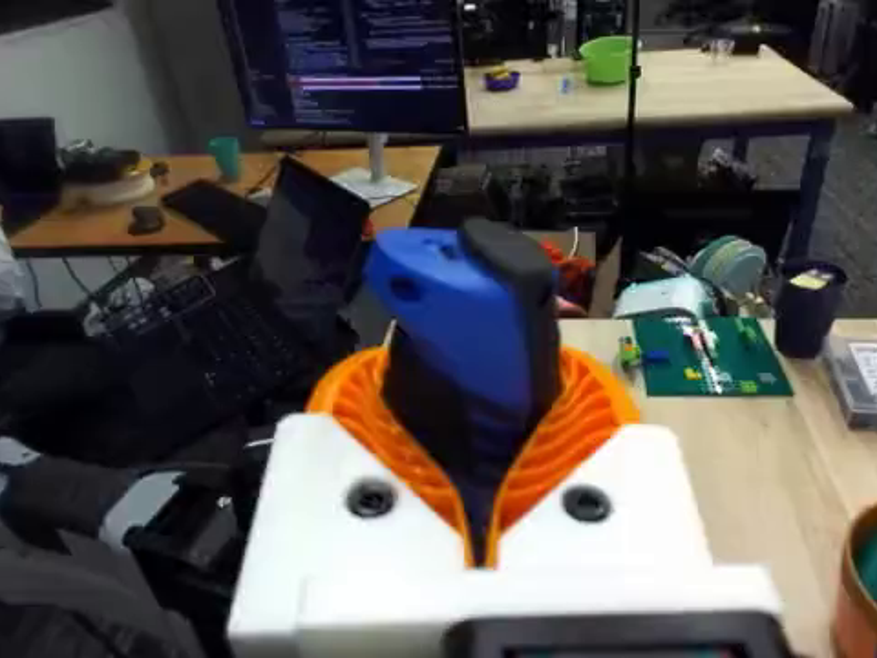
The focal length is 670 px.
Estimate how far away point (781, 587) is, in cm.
54.6
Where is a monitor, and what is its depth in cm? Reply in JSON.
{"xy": [346, 63], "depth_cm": 147.6}
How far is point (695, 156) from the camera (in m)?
2.631
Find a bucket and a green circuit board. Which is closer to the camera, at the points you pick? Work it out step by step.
Bucket: pixel (605, 53), depth ≈ 242.4 cm
Green circuit board: pixel (744, 373), depth ≈ 78.7 cm
Comparison: 78.7 < 242.4
Closer to the camera: green circuit board
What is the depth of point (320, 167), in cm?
185.4
